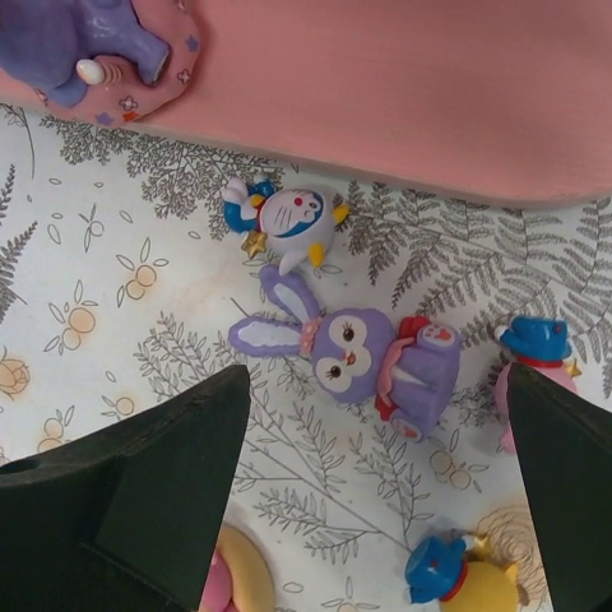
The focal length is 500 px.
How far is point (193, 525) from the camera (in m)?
0.104
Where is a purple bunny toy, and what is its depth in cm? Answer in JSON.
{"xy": [364, 360], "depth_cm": 17.8}
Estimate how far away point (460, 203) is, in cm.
20.3
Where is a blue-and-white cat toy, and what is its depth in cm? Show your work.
Pixel: (290, 222)
Edge pixels: (225, 203), (330, 245)
Apparent size = √((330 - 225)² + (245 - 203)²) = 113 px
True size ≈ 4.5 cm
Depth = focal length × true size / apparent size = 500 × 4.5 / 113 = 19.9 cm
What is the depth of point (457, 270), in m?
0.204
